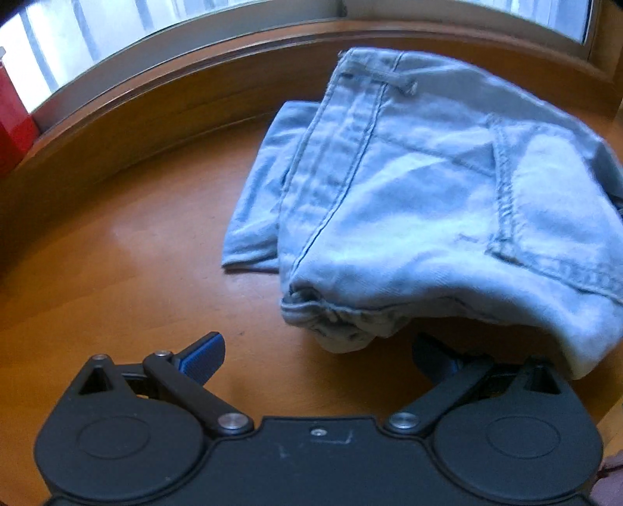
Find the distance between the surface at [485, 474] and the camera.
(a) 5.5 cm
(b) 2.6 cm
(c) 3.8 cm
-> c
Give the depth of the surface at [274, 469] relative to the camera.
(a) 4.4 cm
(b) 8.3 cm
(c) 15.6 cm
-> a
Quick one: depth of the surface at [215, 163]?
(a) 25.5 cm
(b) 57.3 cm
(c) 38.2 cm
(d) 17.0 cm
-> a
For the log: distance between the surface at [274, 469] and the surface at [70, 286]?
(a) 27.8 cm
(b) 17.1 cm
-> a
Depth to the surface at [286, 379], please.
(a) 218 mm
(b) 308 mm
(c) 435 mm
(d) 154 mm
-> d
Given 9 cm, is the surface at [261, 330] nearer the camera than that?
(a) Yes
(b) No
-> b
